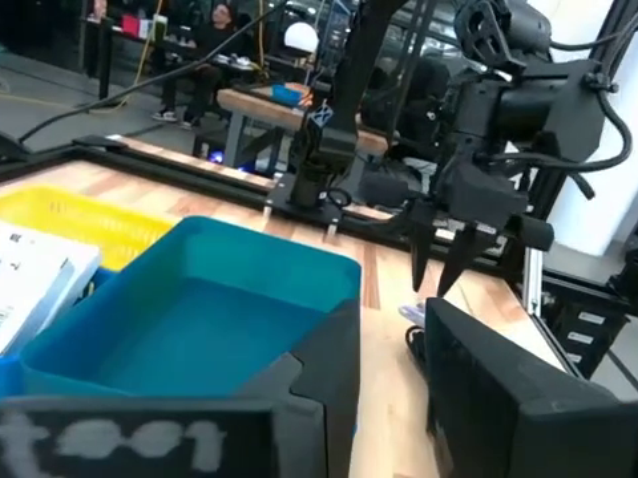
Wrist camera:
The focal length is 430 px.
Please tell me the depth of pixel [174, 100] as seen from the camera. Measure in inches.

Close to 183.9 inches.

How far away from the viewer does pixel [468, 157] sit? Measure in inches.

That's 14.9 inches.

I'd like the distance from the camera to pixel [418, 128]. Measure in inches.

It's 86.2 inches away.

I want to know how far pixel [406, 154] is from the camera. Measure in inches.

It's about 87.8 inches away.

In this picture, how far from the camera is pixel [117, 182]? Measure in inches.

Depth: 27.0 inches.

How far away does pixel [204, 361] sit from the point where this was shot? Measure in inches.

Looks like 14.2 inches.

